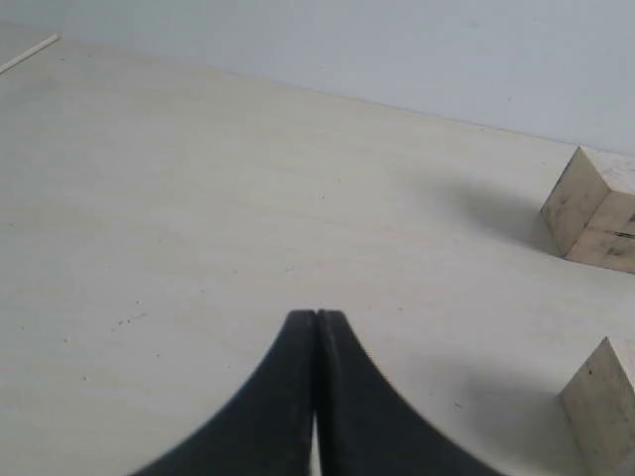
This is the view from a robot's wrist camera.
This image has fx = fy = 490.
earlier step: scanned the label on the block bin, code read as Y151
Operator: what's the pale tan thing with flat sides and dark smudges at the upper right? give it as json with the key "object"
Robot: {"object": "wooden block"}
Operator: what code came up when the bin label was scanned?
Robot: it was Y151
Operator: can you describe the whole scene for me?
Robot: a pale, lightly scuffed surface fills most of the view, with a plain light grey area behind it. two wooden-looking blocks sit at the right edge, both partly cut off, and a thin pale strip shows at the upper left. a dark, blurry pointed shape, probably part of the gripper, sticks up from the bottom.
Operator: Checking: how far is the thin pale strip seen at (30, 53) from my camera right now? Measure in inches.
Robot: approximately 24.2 in
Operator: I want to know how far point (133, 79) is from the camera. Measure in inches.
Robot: approximately 23.6 in
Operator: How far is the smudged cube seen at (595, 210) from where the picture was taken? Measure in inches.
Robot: approximately 15.9 in
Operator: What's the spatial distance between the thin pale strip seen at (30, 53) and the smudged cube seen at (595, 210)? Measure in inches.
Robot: approximately 25.7 in
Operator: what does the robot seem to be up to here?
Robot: it looks like it may be handling wooden blocks on a flat surface, though nothing is clearly being gripped.
